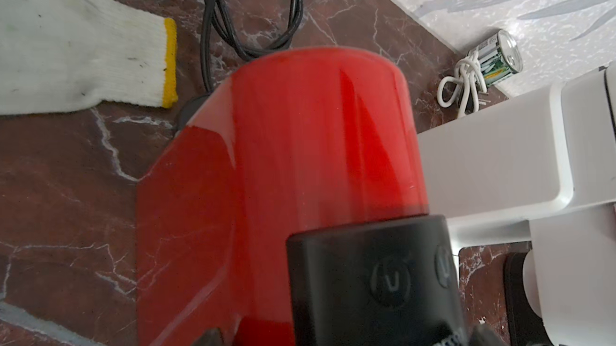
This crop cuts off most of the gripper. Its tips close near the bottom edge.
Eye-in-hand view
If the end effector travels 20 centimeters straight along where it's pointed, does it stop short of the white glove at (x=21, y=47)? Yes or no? no
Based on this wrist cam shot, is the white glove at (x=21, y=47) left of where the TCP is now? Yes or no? yes
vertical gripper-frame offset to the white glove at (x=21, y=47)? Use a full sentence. In the gripper frame, the vertical correction needed to align with the white glove at (x=21, y=47) is 6.1 centimeters up.
